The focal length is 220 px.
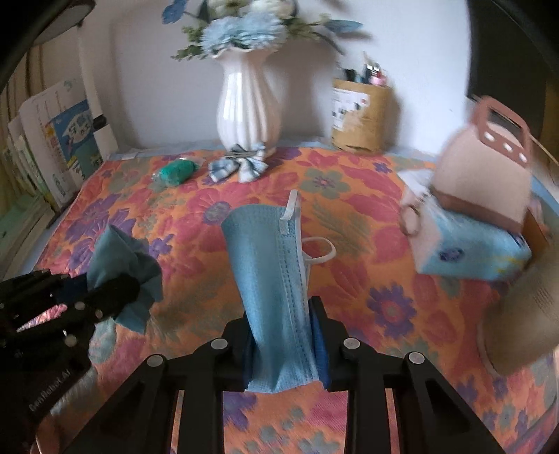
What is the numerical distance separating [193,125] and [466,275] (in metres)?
0.506

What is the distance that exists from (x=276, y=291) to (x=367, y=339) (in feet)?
0.271

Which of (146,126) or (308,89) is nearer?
(308,89)

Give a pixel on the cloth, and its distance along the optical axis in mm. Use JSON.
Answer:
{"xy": [122, 258], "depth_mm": 104}

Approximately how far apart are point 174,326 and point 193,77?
42.3 centimetres

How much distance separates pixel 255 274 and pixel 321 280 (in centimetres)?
8.5

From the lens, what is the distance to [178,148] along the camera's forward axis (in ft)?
1.191

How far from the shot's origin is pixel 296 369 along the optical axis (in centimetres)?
8.1

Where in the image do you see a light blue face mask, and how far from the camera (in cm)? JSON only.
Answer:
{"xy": [273, 272], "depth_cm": 8.9}

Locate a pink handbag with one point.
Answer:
[485,174]

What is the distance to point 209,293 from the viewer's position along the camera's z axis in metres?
0.155

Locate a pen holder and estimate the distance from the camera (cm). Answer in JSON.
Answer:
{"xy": [360, 118], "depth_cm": 26.2}

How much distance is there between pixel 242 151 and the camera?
272 millimetres

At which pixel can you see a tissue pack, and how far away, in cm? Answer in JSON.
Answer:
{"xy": [464, 244], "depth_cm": 12.1}

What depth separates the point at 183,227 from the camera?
20.7 centimetres

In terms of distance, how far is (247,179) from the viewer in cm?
25.2

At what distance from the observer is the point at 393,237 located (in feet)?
0.610

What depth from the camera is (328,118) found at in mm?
342

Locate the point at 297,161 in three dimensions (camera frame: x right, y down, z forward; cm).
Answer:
(2.1, -12.1, 28.5)

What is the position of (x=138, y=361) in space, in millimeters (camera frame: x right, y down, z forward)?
(-105, 83, 115)

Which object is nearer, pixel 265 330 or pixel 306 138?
pixel 265 330

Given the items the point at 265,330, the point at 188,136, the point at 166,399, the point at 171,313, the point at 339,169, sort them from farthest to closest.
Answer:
the point at 188,136
the point at 339,169
the point at 171,313
the point at 265,330
the point at 166,399

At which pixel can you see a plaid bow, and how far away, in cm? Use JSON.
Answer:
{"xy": [239, 166], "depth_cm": 27.3}
